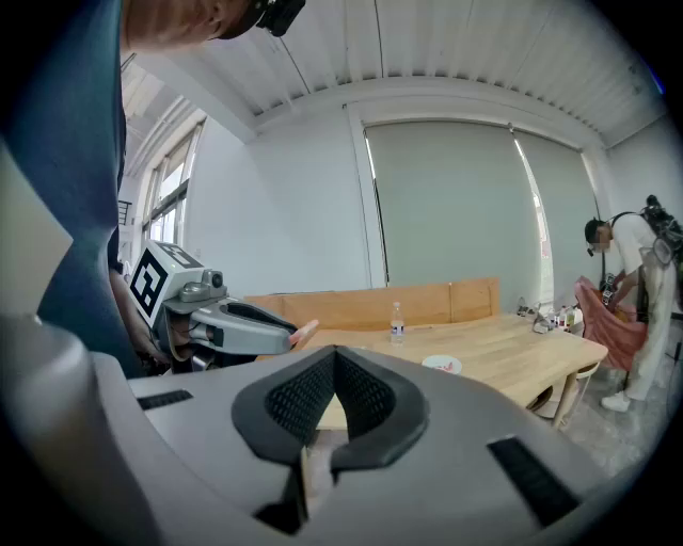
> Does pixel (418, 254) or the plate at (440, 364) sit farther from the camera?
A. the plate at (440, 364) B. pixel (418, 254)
B
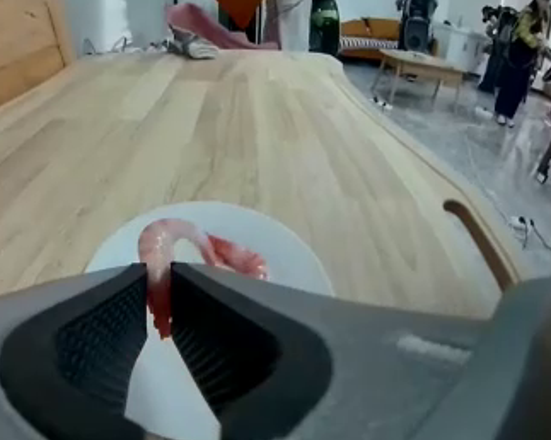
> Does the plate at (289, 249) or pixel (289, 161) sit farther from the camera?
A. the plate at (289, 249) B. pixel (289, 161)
B
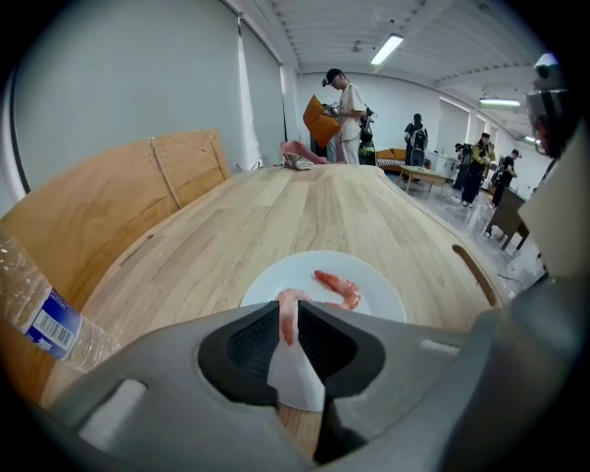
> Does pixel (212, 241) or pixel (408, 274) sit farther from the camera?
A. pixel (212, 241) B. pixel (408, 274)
A
